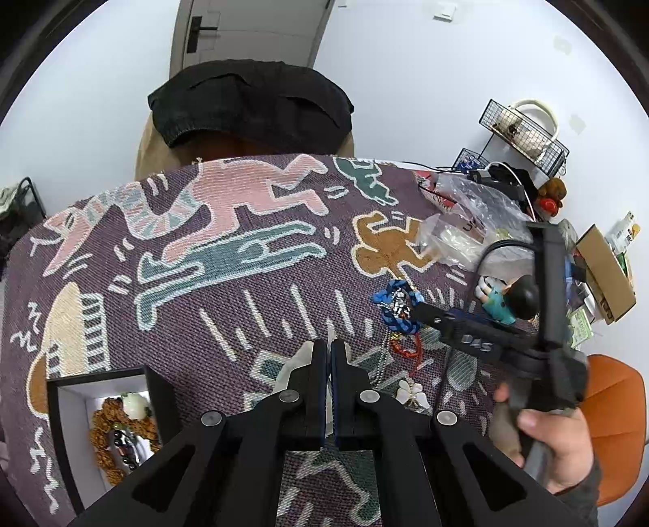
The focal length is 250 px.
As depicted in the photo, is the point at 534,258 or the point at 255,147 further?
the point at 255,147

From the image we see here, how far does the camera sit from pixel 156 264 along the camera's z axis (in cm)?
22.4

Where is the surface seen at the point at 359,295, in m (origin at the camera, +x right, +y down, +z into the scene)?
(0.035, 0.015, 0.269)

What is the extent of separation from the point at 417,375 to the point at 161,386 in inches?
9.01

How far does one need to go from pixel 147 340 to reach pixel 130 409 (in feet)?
0.265

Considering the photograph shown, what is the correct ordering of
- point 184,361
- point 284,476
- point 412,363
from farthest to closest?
point 412,363, point 184,361, point 284,476

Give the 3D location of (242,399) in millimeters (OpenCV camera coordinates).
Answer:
(-67, 95, 177)

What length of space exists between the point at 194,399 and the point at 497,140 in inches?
37.85

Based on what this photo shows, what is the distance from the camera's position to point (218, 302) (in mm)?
221

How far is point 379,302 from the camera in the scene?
0.871 feet

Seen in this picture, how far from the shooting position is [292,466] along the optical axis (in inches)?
6.06

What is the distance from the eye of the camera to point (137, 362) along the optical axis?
163 millimetres

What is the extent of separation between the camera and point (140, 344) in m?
0.173

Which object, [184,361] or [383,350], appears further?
[383,350]

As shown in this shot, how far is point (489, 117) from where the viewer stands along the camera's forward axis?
0.479m

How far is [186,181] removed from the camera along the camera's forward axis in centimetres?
27.6

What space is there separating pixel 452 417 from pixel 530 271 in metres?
0.366

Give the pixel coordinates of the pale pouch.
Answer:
(295,365)

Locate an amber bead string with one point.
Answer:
(103, 434)
